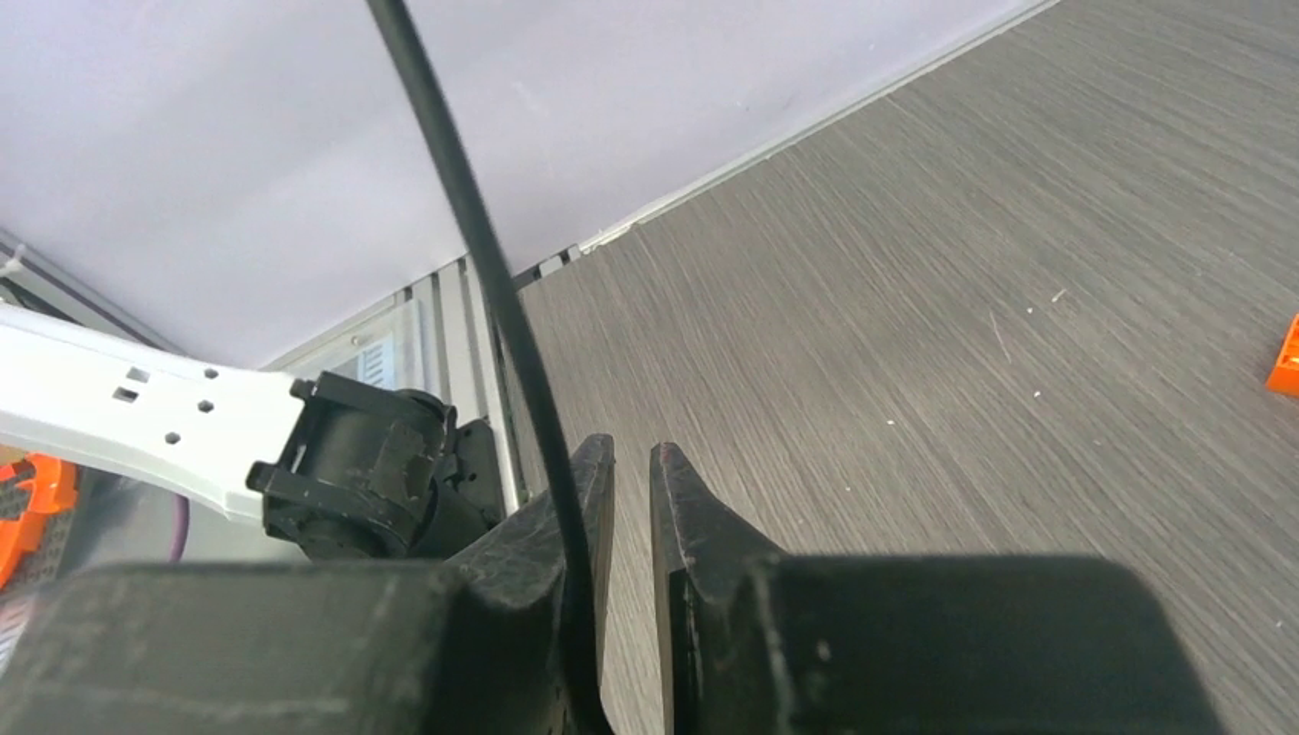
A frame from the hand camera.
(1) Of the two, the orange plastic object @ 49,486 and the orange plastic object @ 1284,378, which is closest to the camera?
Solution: Closer: the orange plastic object @ 1284,378
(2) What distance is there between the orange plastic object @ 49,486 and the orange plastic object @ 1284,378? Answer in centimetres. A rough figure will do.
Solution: It's about 88 cm.
